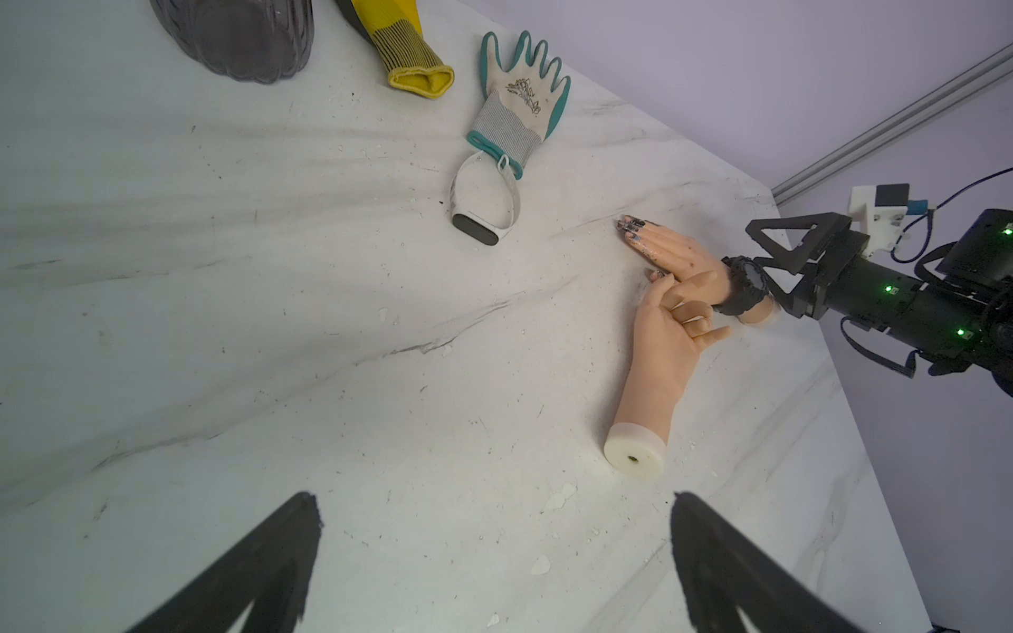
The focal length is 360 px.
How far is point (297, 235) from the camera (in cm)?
26.0
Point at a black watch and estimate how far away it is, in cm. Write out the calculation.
Location: (747, 273)
Edge pixels: (737, 315), (748, 258)
Size in pixels = sqrt((748 - 737)^2 + (315 - 258)^2) = 58 px
Actual size: about 7.0 cm
Depth = focal length * actual size / size in pixels = 360 * 7.0 / 58 = 43.4 cm
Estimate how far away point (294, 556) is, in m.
0.08
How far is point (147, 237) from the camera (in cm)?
21.8
